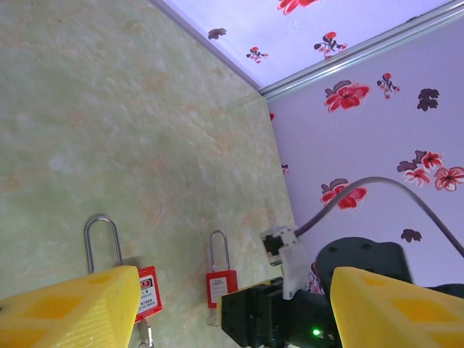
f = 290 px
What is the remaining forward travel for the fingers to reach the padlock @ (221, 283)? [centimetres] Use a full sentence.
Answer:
The forward offset of the padlock @ (221, 283) from the gripper's fingertips along the approach axis is 19.6 centimetres.
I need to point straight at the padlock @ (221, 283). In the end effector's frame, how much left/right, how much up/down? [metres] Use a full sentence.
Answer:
To line the gripper up with the padlock @ (221, 283) in its own frame, it should move 0.019 metres left and 0.246 metres down.
